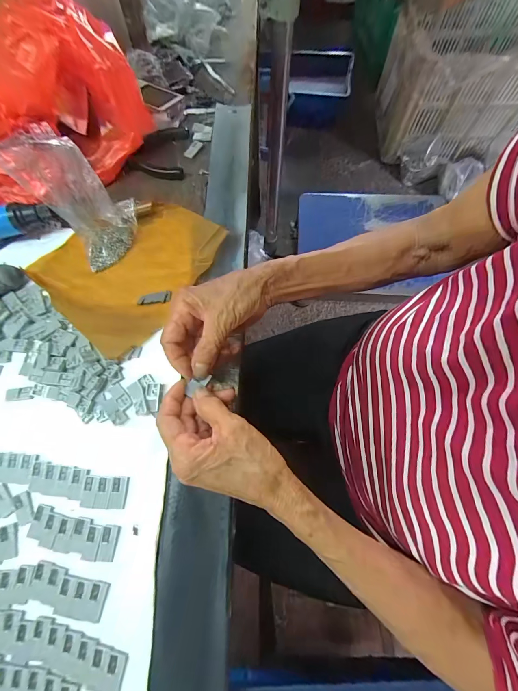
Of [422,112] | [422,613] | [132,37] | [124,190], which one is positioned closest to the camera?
[422,613]

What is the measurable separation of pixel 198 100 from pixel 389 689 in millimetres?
785

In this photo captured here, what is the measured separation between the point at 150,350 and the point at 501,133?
161.8 centimetres

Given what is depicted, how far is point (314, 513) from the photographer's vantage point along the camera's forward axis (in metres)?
0.207

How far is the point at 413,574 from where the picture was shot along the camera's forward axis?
21.6 centimetres

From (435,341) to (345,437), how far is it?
5.59 inches

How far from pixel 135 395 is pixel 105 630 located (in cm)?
19.0

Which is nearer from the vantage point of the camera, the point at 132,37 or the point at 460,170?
the point at 132,37

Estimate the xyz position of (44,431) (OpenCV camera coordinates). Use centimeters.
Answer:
(-21.6, 8.7, 29.4)

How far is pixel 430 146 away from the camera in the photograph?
4.048ft

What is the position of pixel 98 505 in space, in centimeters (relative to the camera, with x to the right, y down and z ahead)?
(-14.7, 14.7, 26.8)

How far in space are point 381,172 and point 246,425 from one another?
1.577 metres

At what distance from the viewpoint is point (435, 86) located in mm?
1071

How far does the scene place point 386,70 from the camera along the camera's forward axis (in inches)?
52.79

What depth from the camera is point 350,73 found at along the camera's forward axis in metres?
1.388

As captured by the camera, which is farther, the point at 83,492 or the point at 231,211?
the point at 231,211

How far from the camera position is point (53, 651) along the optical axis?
227mm

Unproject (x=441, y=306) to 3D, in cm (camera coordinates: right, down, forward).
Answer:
(14.5, -3.1, 24.8)

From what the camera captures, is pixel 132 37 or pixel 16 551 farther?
pixel 132 37

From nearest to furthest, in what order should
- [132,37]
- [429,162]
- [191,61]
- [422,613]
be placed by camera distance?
[422,613] < [191,61] < [132,37] < [429,162]

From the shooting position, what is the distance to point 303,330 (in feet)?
1.565

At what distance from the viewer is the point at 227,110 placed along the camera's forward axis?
47.6cm

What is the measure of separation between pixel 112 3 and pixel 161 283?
524 mm
